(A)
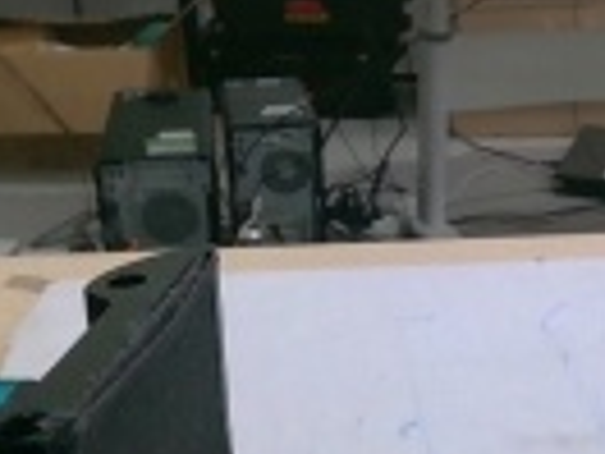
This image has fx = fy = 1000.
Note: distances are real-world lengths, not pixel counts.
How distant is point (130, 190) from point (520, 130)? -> 4.8ft.
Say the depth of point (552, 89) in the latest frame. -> 6.4ft.
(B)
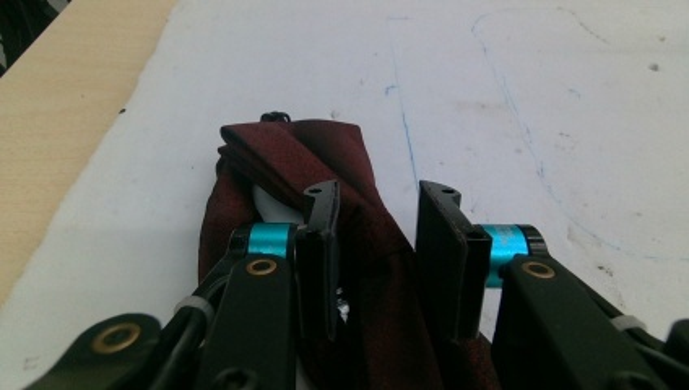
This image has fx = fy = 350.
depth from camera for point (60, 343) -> 0.3ft.
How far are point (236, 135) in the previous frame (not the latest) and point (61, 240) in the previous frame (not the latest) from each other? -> 2.3ft.
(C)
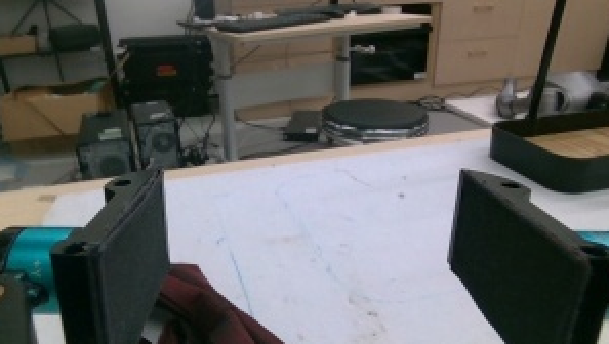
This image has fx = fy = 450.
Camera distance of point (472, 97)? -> 10.0ft.
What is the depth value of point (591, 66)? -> 10.8ft.
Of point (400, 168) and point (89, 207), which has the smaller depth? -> Point (89, 207).
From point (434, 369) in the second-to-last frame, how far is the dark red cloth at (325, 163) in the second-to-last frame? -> 0.2ft.
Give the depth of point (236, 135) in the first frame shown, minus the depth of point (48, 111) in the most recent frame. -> -1.8ft.
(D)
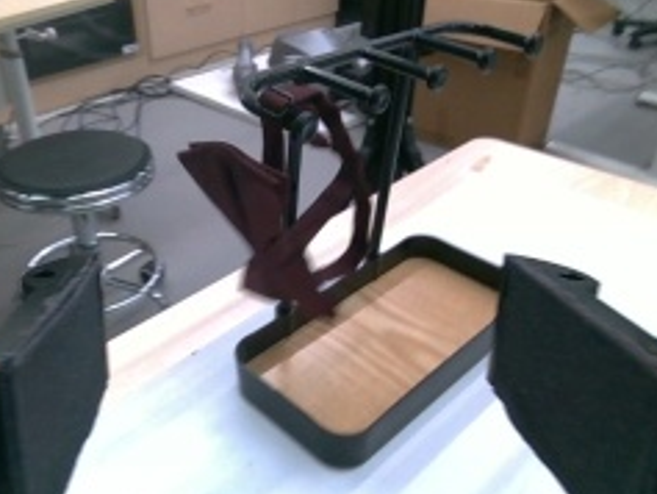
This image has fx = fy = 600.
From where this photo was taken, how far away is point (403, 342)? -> 1.3ft.
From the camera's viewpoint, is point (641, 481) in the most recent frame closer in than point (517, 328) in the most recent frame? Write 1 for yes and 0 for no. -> 1
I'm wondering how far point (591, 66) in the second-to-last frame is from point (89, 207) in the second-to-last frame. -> 12.3ft.
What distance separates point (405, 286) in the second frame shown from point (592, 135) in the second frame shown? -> 0.4ft.
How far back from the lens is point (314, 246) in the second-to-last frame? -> 1.0ft.
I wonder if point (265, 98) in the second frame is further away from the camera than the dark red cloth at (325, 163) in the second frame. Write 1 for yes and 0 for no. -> 1
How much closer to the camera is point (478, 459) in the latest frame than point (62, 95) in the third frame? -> 6.3ft.
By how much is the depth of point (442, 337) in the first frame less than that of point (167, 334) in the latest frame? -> 0.3ft.
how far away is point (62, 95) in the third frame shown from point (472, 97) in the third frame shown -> 8.2ft.
